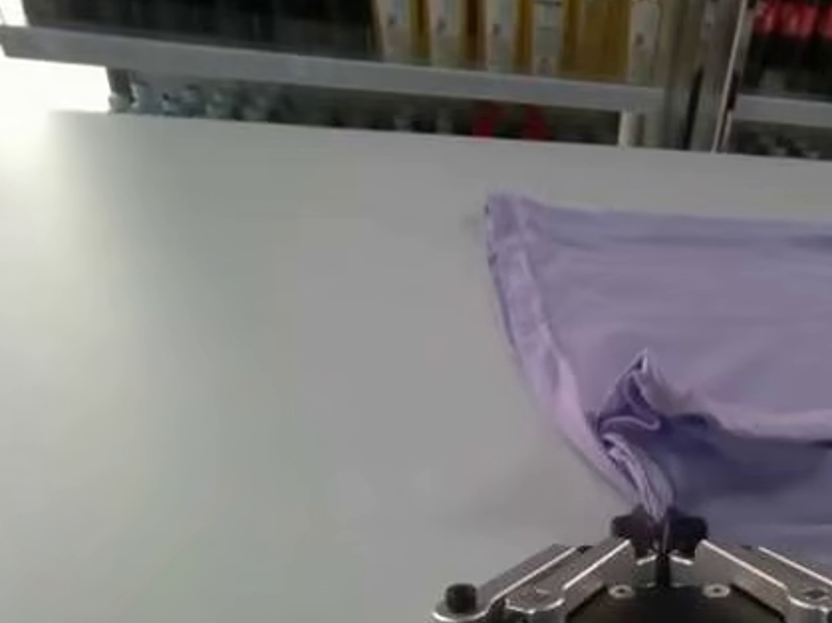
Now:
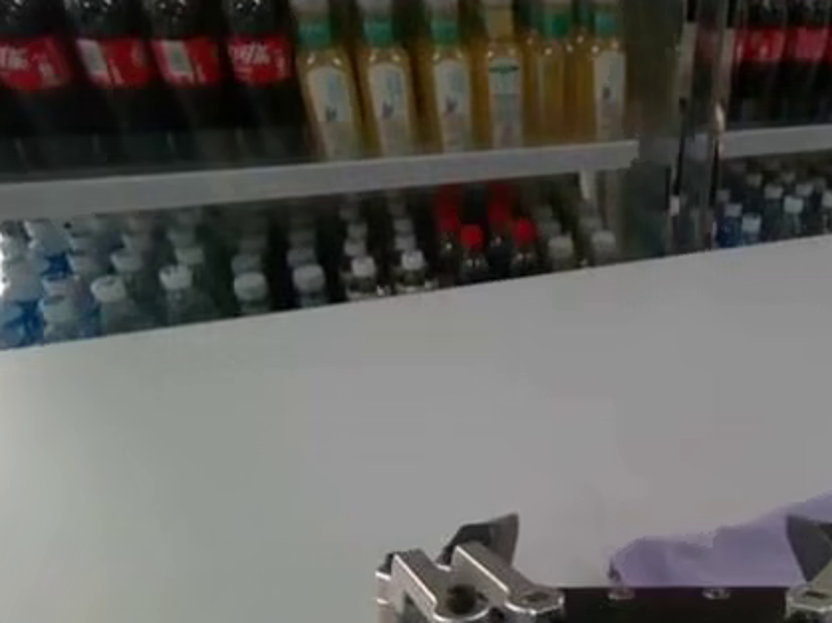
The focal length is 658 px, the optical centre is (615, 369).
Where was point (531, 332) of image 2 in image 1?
[478, 168]
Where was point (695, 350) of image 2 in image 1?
[601, 200]
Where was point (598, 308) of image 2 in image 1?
[540, 165]
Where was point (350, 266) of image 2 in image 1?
hidden
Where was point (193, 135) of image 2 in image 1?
[274, 20]
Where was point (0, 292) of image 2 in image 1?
hidden
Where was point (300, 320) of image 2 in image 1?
[308, 132]
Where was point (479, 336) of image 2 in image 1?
[437, 163]
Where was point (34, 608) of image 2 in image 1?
[81, 232]
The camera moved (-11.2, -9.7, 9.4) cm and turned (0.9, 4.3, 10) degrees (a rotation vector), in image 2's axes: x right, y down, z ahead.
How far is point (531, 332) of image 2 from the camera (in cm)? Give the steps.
In image 1: (478, 168)
Lens distortion: small
Without the rotation = (478, 168) rotated by (-0.9, -4.3, -10) degrees = (394, 207)
Disparity in x = 394 - 531 = -137 px
Pixels from centre = 394 - 615 = -221 px
Depth = (focal length * move right - pixels from centre * move ahead) / disparity = (658 * (-11.2) - (-221) * 9.4) / (-137) = (-7369.6 - (-2077.4)) / (-137) = -5292.2 / (-137) = 38.6 cm
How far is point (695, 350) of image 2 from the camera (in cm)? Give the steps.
In image 1: (601, 200)
Lens distortion: small
Without the rotation = (601, 200) rotated by (-0.9, -4.3, -10) degrees = (523, 219)
Disparity in x = 523 - 695 = -172 px
Pixels from centre = 523 - 615 = -92 px
Depth = (focal length * move right - pixels from centre * move ahead) / disparity = (658 * (-11.2) - (-92) * 9.4) / (-172) = (-7369.6 - (-864.8)) / (-172) = -6504.8 / (-172) = 37.8 cm
